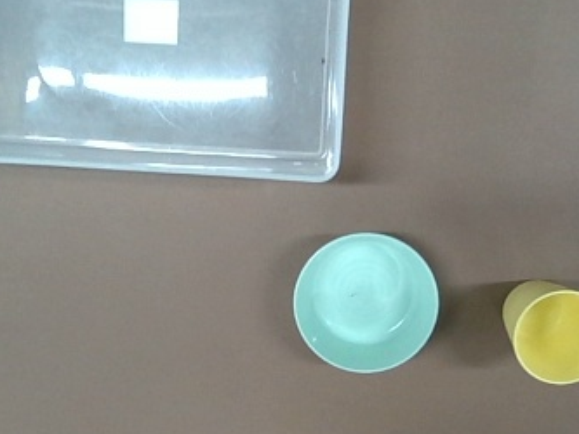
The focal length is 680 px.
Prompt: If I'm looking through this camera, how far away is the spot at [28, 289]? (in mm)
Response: 616 mm

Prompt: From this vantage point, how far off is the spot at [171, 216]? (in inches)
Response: 24 in

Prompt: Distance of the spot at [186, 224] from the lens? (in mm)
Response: 597 mm

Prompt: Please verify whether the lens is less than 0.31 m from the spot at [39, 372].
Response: No

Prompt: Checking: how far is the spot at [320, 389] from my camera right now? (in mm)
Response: 608 mm

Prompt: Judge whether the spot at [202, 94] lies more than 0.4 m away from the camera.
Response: Yes

